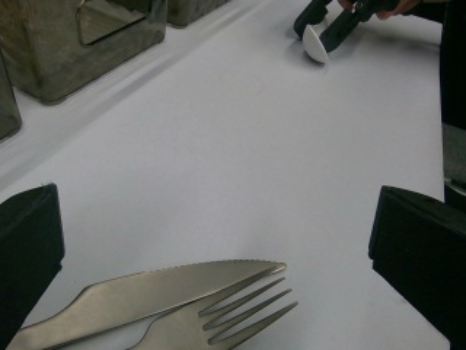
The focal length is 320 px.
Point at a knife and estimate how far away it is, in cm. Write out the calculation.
Location: (120, 301)
Edge pixels: (135, 275), (149, 315)
Size in pixels = sqrt((149 - 135)^2 + (315 - 275)^2) = 42 px
Real size ≈ 1.9 cm
Distance from the camera = focal length * real size / size in pixels = 320 * 1.9 / 42 = 14.5 cm
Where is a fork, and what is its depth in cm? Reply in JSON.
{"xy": [187, 330], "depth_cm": 13.6}
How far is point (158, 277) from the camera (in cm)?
15.0
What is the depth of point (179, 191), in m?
0.188
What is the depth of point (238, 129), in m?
0.235
